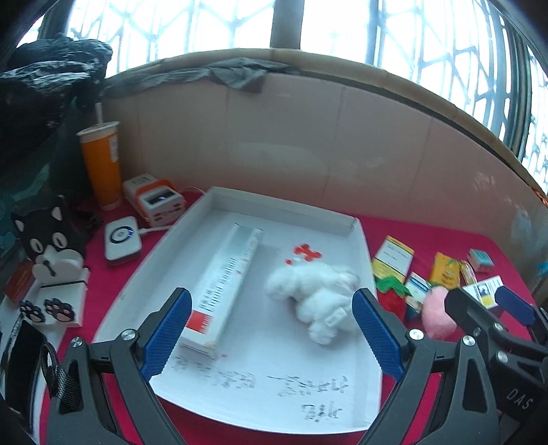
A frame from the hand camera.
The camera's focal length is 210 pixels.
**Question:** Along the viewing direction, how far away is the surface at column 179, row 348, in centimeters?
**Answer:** 17.1cm

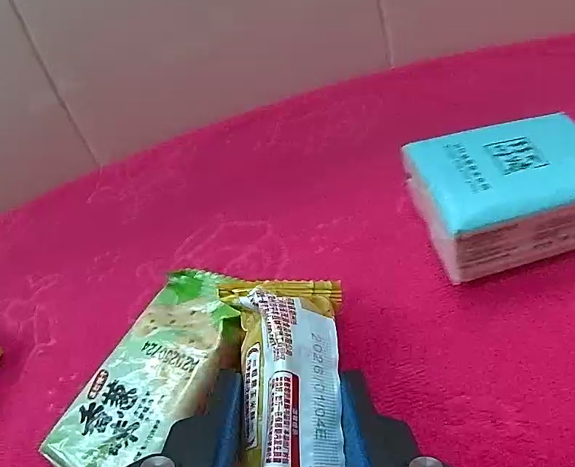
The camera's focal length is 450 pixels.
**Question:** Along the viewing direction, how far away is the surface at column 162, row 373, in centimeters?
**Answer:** 13.6cm

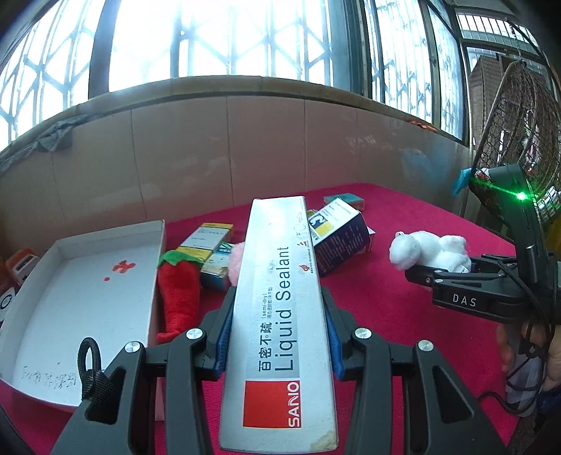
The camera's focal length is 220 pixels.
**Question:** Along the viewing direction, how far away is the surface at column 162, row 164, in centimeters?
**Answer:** 36.6cm

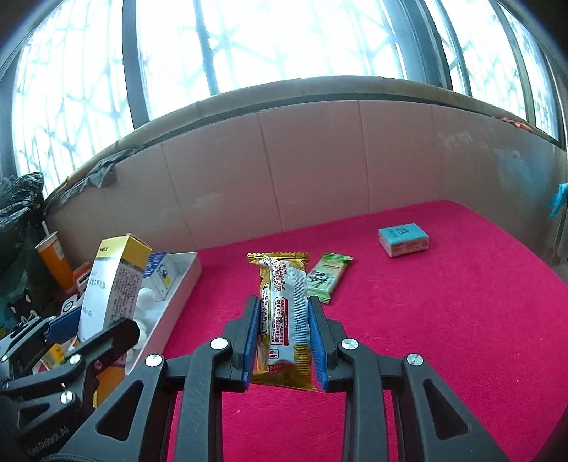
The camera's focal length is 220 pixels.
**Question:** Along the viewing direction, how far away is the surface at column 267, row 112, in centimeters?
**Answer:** 34.9cm

